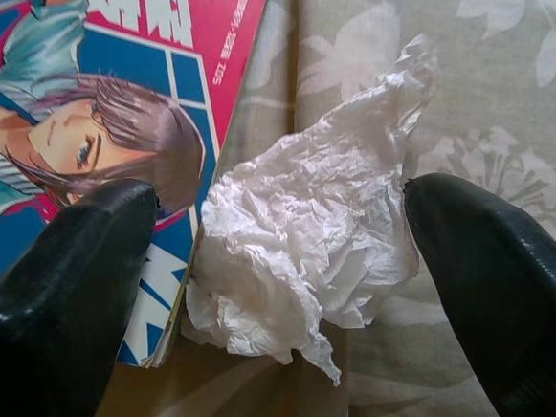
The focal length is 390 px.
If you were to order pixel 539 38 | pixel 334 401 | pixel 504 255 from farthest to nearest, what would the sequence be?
pixel 539 38
pixel 334 401
pixel 504 255

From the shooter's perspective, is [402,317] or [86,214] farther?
[402,317]

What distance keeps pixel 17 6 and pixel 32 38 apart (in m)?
0.012

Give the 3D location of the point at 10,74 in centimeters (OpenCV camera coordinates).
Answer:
(-7.6, -3.8, 10.7)

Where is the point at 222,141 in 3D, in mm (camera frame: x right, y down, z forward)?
(-16, -20, 114)

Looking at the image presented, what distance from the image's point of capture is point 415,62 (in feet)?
0.342

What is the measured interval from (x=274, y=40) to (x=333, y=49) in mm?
23

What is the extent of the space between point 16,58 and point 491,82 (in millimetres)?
161

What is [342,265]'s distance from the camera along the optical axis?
9.3cm

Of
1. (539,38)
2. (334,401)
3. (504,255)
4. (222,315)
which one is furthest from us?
(539,38)

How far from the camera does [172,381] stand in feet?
0.362

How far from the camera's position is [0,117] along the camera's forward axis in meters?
0.103

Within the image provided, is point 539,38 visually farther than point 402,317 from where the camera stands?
Yes

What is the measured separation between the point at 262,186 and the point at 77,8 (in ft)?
0.269

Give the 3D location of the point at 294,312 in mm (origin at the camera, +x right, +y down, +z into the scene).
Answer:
(4, 23, 84)

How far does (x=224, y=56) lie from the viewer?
4.81 inches

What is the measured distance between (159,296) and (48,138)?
0.053 meters

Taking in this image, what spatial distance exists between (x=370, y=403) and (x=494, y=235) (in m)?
0.075

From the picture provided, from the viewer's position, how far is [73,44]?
0.113 m

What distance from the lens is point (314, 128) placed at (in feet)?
0.348

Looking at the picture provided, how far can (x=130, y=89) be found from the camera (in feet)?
0.367

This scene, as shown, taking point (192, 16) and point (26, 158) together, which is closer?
point (26, 158)

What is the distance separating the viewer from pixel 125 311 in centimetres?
8.2
